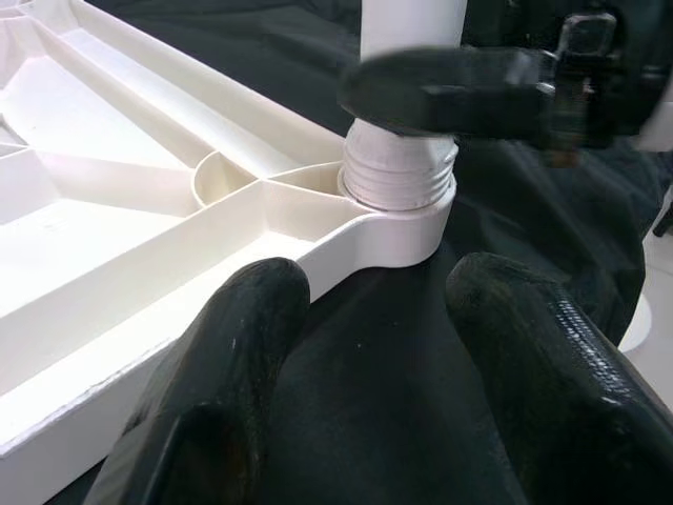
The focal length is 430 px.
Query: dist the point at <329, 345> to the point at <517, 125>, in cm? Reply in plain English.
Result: Somewhere around 9.9 cm.
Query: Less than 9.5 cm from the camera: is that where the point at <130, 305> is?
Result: no
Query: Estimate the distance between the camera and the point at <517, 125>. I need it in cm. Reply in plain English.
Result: Its depth is about 11.5 cm.
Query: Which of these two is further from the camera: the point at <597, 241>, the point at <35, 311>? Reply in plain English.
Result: The point at <597, 241> is the more distant one.
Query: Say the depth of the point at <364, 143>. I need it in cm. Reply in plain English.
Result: I'd say 15.5 cm.
